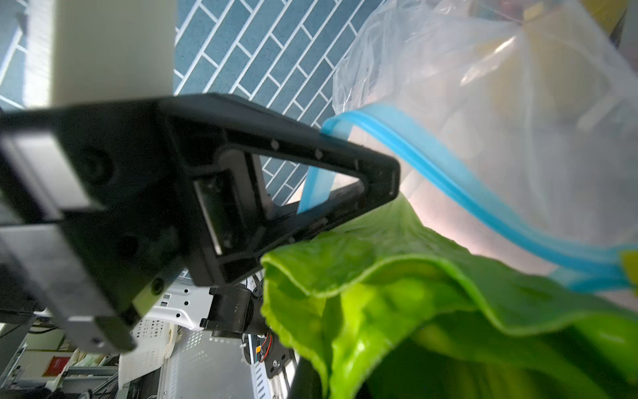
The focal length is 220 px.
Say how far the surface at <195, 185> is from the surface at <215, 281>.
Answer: 3.3 centimeters
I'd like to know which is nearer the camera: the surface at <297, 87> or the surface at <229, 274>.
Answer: the surface at <229, 274>
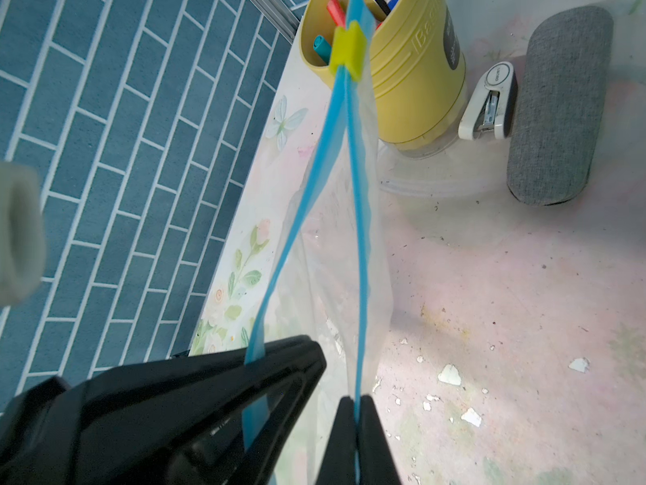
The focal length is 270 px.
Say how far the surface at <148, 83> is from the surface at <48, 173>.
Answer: 19.9 centimeters
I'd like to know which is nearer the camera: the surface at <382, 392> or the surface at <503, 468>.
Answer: the surface at <503, 468>
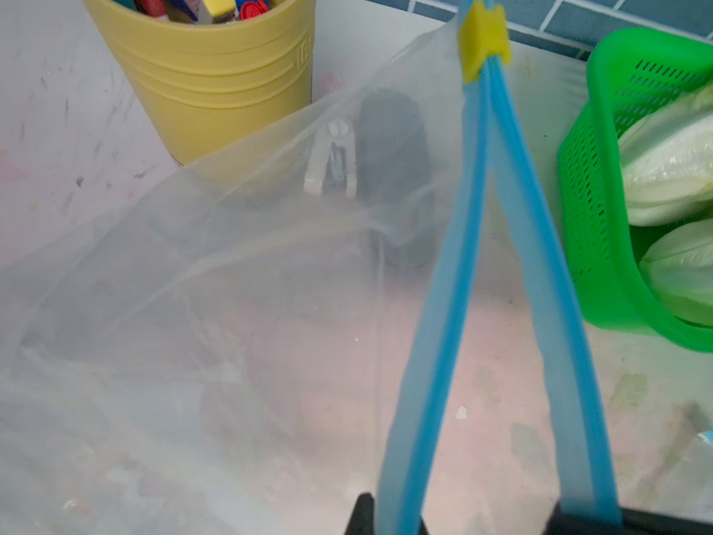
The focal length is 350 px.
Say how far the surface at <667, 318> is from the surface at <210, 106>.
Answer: 30.3 centimeters
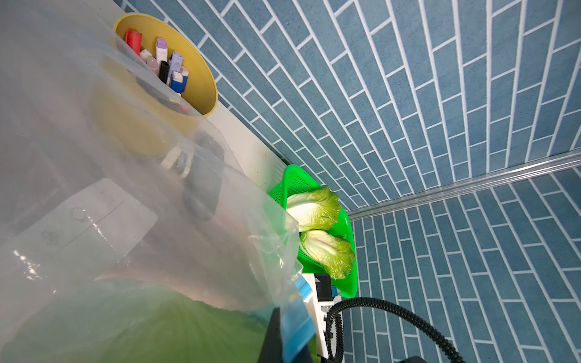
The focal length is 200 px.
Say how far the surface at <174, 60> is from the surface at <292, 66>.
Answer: 25.0 centimeters
